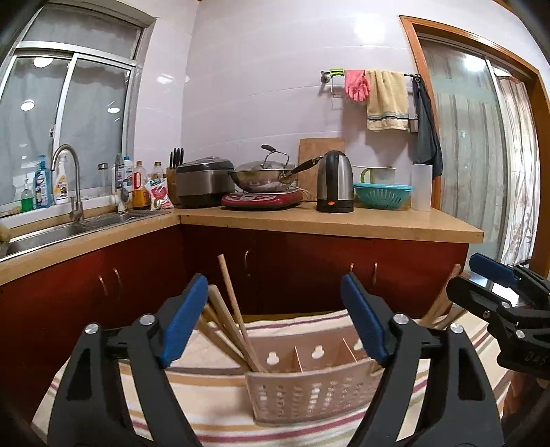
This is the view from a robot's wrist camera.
* **viewer distance to the surface at (x=308, y=123):** 111 cm
* **the surface at (x=424, y=100) depth:** 76 cm
* **sensor-to-surface at (x=402, y=305) distance:** 57 cm
* **dist the surface at (x=341, y=359) to the surface at (x=308, y=123):** 115 cm
* **depth of the surface at (x=310, y=133):** 112 cm
* **the surface at (x=166, y=310) range from camera:** 8 cm
